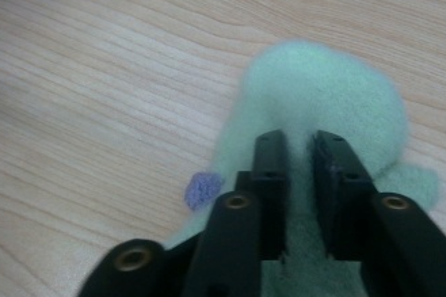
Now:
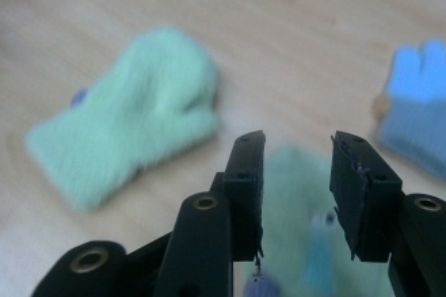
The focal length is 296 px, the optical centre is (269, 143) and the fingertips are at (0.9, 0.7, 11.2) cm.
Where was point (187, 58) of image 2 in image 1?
[358, 79]
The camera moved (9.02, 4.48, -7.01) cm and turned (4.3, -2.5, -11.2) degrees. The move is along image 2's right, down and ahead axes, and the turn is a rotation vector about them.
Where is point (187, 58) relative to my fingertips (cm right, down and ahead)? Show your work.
Same point in image 1: (358, 79)
Lens distortion: small
Without the rotation = (358, 79) rotated by (-4.3, 2.5, 11.2) degrees = (380, 121)
Shift in x = 380 - 187 = 193 px
Pixels from centre = 380 - 269 = 111 px
Depth = (focal length * move right - pixels from centre * move ahead) / shift = (296 * 9.02 - 111 * (-7.01)) / 193 = (2669.92 - (-778.11)) / 193 = 3448.03 / 193 = 17.9 cm
Right of the camera = (x - centre x) * depth / focal length = (187 - 269) * 17.9 / 296 = -5.0 cm
Down from the camera = (y - centre y) * depth / focal length = (58 - 143) * 17.9 / 296 = -5.1 cm
From the fingertips = (right, down, depth) - fingertips = (-5.0, -5.1, 17.9) - (0.9, 0.7, 11.2) = (-5.9, -5.8, 6.7) cm
Is that point where the fingertips would close? no
